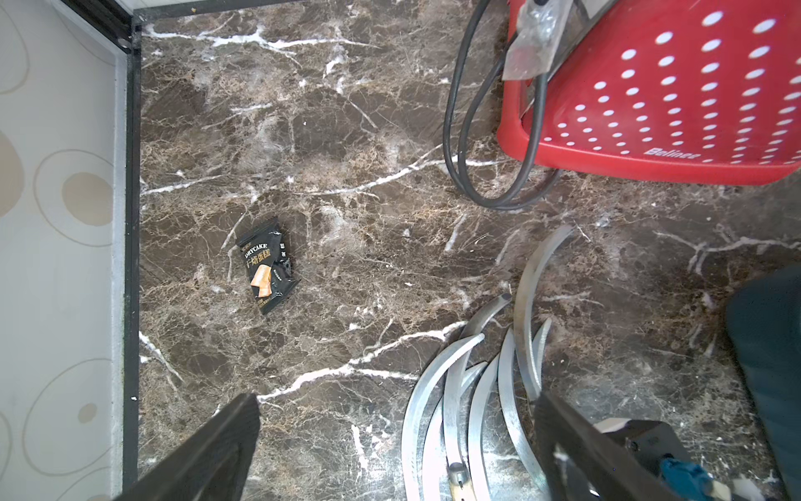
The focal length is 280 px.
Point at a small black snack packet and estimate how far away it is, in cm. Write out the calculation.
Location: (263, 246)
Edges: (255, 228), (280, 302)
Span in the image = √((280 - 255)² + (302 - 228)²) = 78 px
Actual span ≈ 7.6 cm
Distance = focal length · actual span / span in the image = 280 · 7.6 / 78 = 27.3 cm
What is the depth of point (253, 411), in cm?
9.1
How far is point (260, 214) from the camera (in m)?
0.304
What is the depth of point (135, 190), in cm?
33.2
